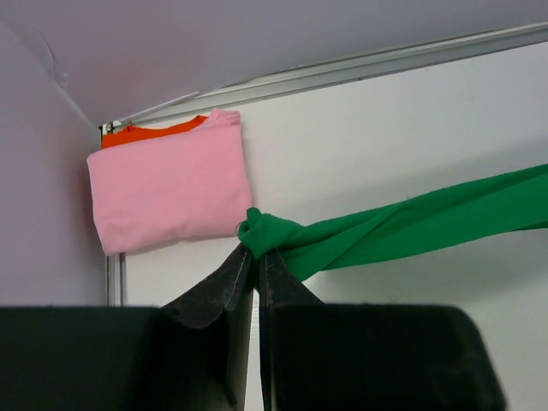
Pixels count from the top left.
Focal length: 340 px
1. Estimate the folded light pink t-shirt seen at (167, 190)'s real width, not how big it looks in the image. Measure in inches. No need to be exact.
~10 inches.
2. Which is farther away in this picture, the orange t-shirt seen at (145, 133) or the folded light pink t-shirt seen at (167, 190)?
The orange t-shirt.
